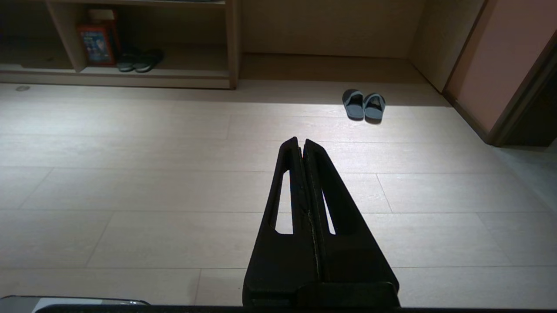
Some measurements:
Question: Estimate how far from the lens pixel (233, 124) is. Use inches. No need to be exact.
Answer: 51 in

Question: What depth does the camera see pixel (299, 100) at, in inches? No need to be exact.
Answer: 59 in

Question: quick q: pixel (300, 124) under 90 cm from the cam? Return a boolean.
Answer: False

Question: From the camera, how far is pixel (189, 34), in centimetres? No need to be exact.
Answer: 182 cm

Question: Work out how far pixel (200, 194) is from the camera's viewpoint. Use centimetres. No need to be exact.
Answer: 97 cm

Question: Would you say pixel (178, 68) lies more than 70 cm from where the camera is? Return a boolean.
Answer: True

